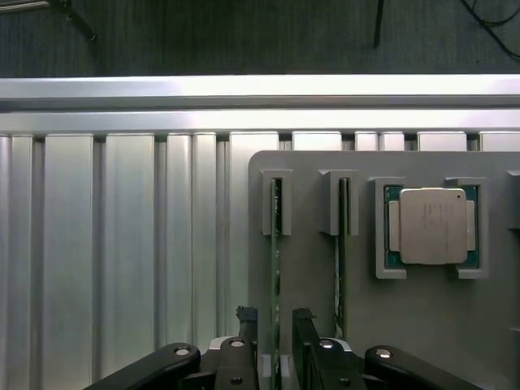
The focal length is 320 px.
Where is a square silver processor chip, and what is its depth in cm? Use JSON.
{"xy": [432, 213], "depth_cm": 17.9}
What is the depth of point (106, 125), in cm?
20.4
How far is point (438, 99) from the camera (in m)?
0.205
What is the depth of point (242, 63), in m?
1.055
